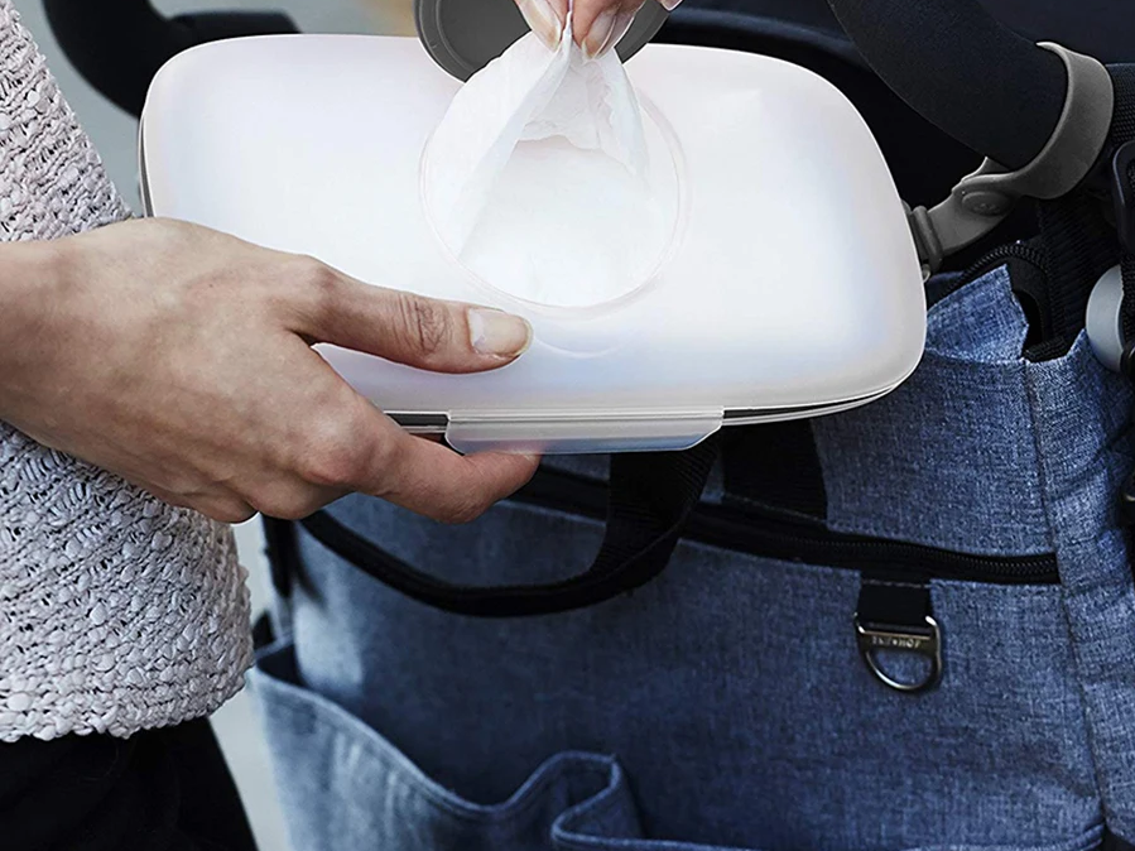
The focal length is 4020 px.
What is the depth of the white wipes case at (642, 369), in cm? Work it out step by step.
Edges: (144, 212), (914, 236)
Real span ≈ 19.3 cm
Span in pixels = √((914 - 144)² + (236 - 212)²) = 770 px
Distance = focal length · real span / span in pixels = 4020 · 19.3 / 770 = 100.8 cm
